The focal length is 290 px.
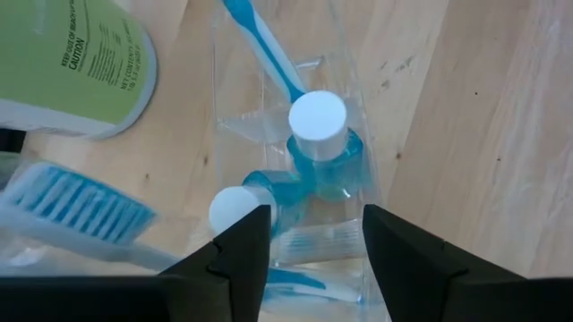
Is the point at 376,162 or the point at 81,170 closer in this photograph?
the point at 376,162

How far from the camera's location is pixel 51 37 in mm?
143

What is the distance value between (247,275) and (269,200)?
4.6cm

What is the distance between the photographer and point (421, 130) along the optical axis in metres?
0.192

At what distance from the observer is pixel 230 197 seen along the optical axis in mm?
113

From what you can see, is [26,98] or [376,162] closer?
[26,98]

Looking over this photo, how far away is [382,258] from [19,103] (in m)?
0.189

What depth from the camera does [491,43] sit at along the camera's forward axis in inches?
7.32

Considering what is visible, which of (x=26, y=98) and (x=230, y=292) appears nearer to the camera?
(x=230, y=292)

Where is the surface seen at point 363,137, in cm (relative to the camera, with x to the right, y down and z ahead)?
(5.1, -1.8, 19.8)

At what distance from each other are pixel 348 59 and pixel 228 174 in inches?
4.68

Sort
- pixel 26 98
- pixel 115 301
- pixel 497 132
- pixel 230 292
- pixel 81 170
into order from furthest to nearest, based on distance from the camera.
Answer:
pixel 81 170 → pixel 497 132 → pixel 26 98 → pixel 230 292 → pixel 115 301

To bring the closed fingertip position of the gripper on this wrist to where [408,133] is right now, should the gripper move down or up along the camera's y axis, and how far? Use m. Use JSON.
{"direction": "up", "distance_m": 0.039}

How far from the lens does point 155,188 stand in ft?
0.738

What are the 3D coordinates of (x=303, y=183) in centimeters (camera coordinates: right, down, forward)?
(0.7, 1.0, 14.6)

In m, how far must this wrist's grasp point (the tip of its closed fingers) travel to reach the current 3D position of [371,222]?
0.021

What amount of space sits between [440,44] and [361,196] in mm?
114

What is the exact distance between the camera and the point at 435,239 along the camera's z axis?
0.251ft

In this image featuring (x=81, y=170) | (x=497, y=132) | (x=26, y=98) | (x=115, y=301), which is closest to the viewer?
(x=115, y=301)

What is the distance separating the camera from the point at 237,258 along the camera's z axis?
0.066m

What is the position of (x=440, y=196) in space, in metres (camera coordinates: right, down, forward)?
(0.099, 0.021, 0.189)

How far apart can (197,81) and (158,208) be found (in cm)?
10.2

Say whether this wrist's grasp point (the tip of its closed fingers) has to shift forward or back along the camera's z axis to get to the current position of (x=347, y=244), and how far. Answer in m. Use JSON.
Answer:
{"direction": "forward", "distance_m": 0.085}

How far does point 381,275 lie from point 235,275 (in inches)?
1.98

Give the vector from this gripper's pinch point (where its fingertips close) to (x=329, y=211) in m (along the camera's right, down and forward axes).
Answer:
(0.018, 0.013, 0.088)

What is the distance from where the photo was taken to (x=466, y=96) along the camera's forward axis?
188 millimetres

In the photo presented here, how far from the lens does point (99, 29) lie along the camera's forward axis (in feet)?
0.557
